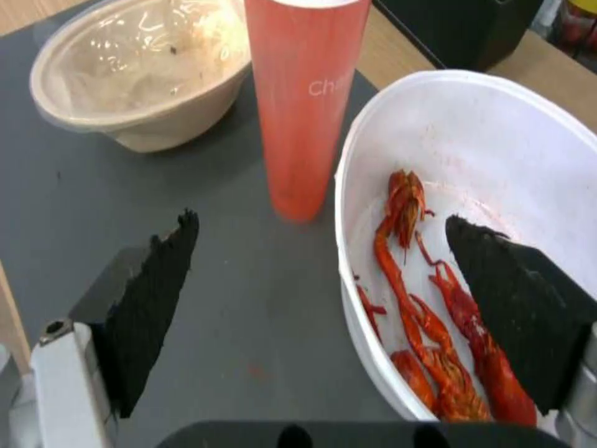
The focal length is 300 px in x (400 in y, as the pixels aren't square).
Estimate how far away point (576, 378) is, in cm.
7.5
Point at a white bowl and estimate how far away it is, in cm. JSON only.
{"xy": [148, 72], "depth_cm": 33.0}
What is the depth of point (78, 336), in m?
0.07
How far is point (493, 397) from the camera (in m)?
0.23
